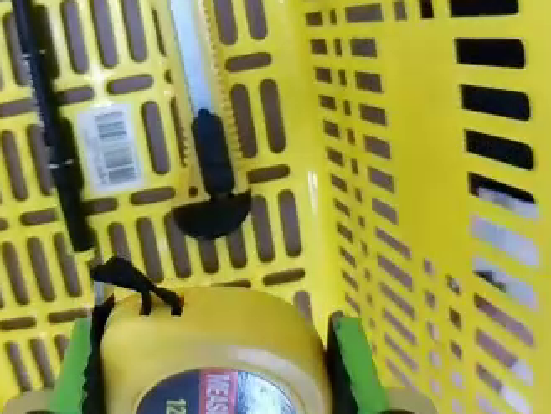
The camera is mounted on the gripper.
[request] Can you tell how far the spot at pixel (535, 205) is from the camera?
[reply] 13.4 cm
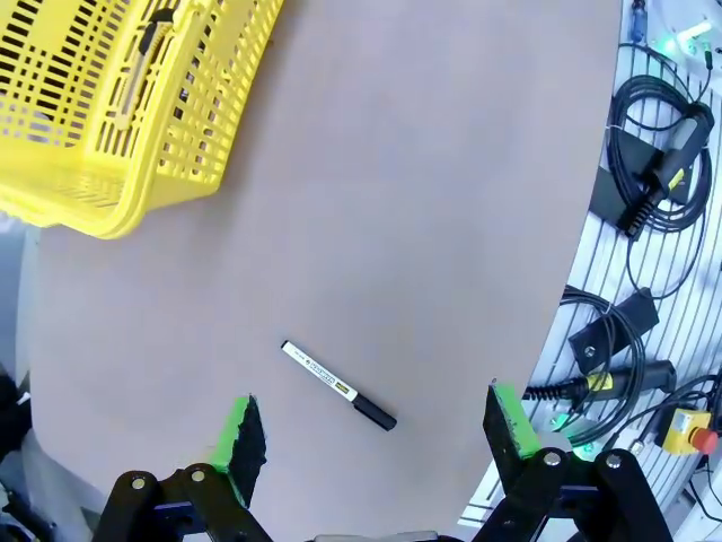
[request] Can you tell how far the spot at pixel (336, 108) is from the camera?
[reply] 36.5 cm
